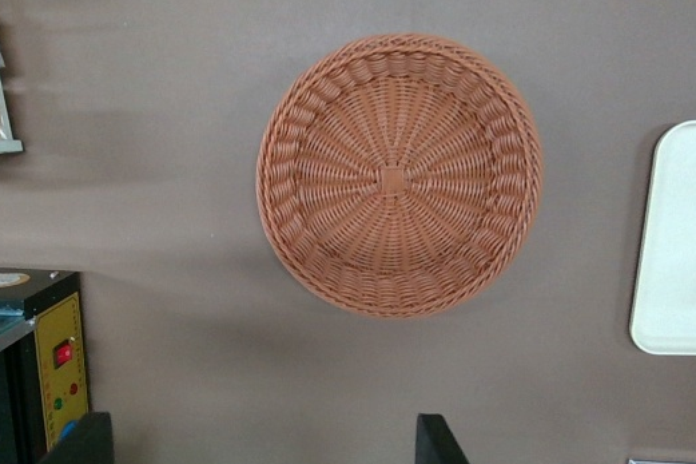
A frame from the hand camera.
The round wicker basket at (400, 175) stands 58 mm high.
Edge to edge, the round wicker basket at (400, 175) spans 288 mm.
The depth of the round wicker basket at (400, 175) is 575 mm.
